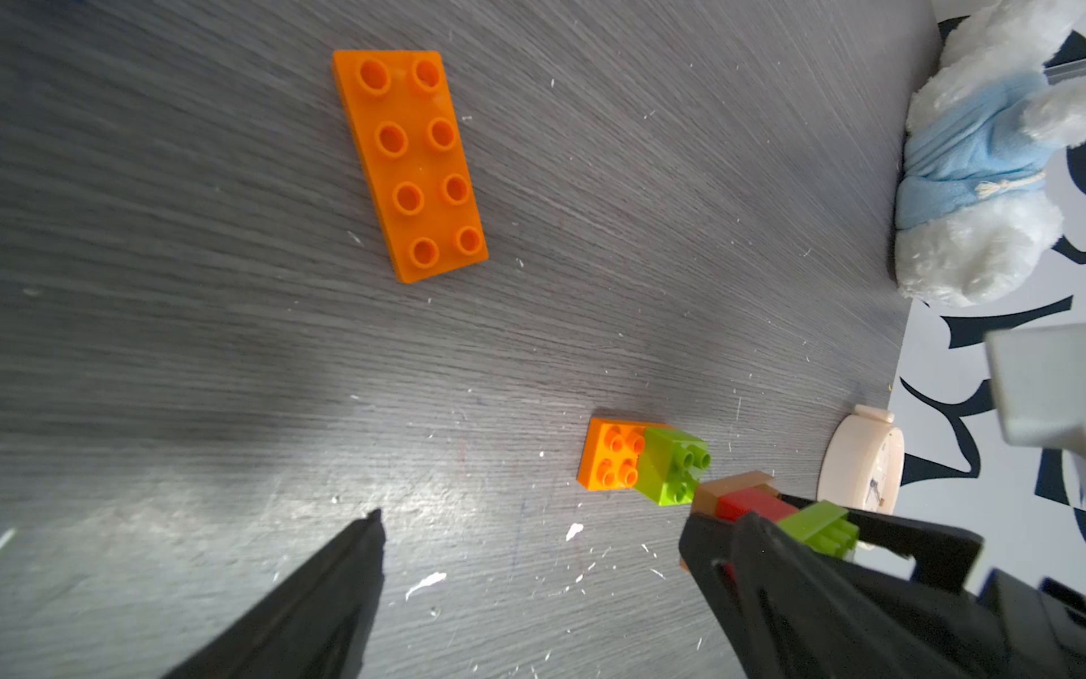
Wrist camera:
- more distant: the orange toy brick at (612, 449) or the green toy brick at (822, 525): The orange toy brick.
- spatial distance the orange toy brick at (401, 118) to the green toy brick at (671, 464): 179 mm.
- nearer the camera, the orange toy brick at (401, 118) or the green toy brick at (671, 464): The orange toy brick.
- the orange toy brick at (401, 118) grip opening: 31 mm.
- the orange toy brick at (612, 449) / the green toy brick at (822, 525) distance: 84 mm.
